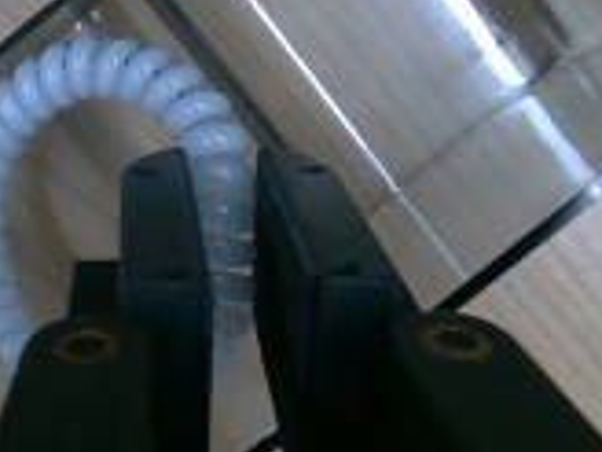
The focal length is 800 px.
Next: depth of the point at (60, 53) minus depth of the point at (196, 369). In inches, please. Tell me briefly.
Around 0.9 inches deeper.

Next: depth of the point at (86, 222) minus depth of the point at (236, 281). In inches, please. Tell me briefly.
Around 1.5 inches deeper.

What's the camera depth reading for the point at (541, 350) (inches)? Tell me briefly.
Close to 6.3 inches.

The point at (269, 130) — depth (inches)? Answer in a sentence.
It's about 5.6 inches away.

Using depth, how far is the point at (60, 53) from the point at (236, 281) (inches)? Answer in a sentence.
The distance is about 1.5 inches.

How far away does the point at (519, 53) sit from the point where this was shot (inches)? Tell me briefly.
About 5.8 inches.

how far between the point at (86, 222) and the point at (269, 130)
In inches, please. Answer in a sentence.
It comes to 1.4 inches.

